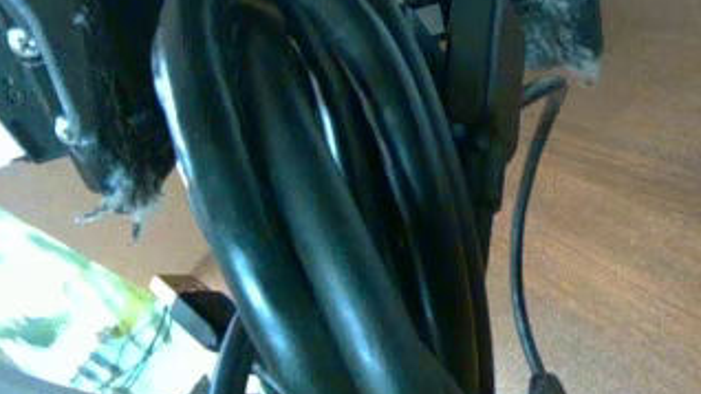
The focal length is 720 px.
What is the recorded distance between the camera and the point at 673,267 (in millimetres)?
459

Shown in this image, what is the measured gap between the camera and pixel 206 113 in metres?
0.074

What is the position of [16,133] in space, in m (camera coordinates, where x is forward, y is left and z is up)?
(0.273, 0.114, 0.023)

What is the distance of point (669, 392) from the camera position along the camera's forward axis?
41.4 centimetres

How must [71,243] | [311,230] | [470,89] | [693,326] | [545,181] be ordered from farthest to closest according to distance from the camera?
1. [71,243]
2. [545,181]
3. [693,326]
4. [470,89]
5. [311,230]

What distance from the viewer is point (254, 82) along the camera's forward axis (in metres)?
0.078

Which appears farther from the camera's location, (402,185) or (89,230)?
(89,230)

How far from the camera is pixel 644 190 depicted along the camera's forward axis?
0.514 m

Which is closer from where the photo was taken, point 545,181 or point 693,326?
point 693,326

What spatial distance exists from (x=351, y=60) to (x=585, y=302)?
459mm

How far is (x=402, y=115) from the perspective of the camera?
8.6 cm

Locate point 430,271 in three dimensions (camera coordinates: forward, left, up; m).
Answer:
(0.090, -0.010, -0.009)

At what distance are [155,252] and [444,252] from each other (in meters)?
0.951

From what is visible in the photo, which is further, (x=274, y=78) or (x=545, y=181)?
(x=545, y=181)

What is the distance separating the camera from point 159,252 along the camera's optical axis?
3.299 ft

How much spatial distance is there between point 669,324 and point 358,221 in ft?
1.394

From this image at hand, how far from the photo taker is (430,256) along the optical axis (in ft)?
0.294

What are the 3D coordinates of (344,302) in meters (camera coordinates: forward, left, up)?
(0.072, 0.000, -0.010)

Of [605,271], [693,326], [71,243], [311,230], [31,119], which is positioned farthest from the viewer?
[71,243]

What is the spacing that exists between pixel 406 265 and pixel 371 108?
0.020 meters

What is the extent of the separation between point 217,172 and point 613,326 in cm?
44.9

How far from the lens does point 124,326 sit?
8.858 ft

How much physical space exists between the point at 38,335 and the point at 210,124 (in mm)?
2761
